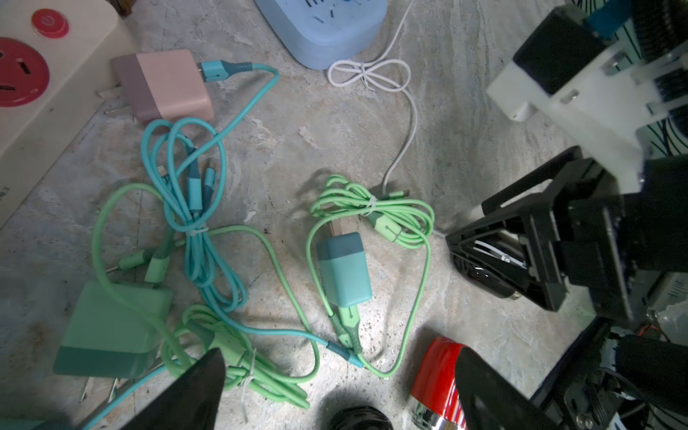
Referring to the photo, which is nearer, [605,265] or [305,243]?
[605,265]

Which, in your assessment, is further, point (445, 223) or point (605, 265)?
point (445, 223)

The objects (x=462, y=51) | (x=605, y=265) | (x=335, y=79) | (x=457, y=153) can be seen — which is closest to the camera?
(x=605, y=265)

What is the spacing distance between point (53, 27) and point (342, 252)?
0.685ft

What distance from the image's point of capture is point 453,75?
0.885 ft

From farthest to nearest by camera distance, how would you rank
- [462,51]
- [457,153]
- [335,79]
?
[462,51], [457,153], [335,79]

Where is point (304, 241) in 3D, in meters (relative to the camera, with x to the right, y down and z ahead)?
(-0.028, 0.017, 0.198)

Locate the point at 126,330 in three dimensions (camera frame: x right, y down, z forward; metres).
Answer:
(-0.121, 0.059, 0.136)

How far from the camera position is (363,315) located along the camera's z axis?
20.5 centimetres

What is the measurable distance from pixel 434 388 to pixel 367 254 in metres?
0.113

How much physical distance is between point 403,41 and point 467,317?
27.2cm

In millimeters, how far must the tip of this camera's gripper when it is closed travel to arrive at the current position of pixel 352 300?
70

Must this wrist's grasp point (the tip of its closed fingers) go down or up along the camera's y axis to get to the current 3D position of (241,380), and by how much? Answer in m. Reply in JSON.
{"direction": "down", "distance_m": 0.043}

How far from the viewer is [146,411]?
6.4cm

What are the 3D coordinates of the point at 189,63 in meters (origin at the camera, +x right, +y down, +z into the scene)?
(-0.102, -0.099, 0.164)

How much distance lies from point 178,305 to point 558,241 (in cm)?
24.0

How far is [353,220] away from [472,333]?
0.520 feet

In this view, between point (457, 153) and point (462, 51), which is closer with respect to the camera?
point (457, 153)

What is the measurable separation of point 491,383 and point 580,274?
106mm

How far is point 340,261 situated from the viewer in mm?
164

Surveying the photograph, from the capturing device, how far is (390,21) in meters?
0.252

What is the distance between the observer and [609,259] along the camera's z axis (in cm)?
12.0

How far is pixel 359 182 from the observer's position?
219 millimetres

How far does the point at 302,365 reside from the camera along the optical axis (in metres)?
0.186

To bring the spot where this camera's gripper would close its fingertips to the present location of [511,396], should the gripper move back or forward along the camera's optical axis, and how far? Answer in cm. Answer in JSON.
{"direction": "back", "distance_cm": 2.8}

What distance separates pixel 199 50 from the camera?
19.1cm

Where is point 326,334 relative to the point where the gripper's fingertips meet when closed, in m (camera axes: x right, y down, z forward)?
(-0.010, 0.036, 0.098)
